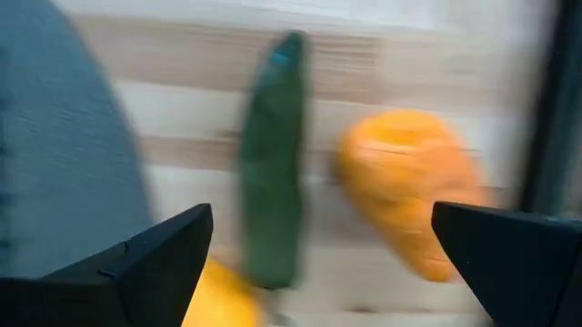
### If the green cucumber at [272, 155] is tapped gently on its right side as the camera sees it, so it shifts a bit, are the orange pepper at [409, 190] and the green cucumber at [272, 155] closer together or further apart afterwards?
further apart

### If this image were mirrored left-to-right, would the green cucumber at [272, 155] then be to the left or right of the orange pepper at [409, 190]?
right

